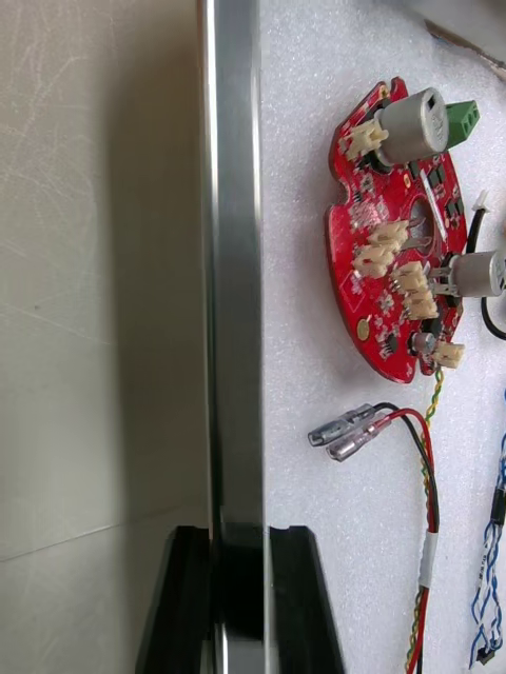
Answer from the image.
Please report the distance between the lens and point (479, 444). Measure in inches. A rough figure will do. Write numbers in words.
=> nine inches
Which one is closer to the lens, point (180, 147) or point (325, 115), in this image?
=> point (180, 147)
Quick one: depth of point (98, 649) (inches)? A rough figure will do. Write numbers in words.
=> five inches
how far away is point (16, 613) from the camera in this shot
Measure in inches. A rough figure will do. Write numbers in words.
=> four inches
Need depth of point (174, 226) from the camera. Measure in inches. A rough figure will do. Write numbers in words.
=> five inches
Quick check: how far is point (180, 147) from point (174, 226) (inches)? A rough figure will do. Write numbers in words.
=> one inch
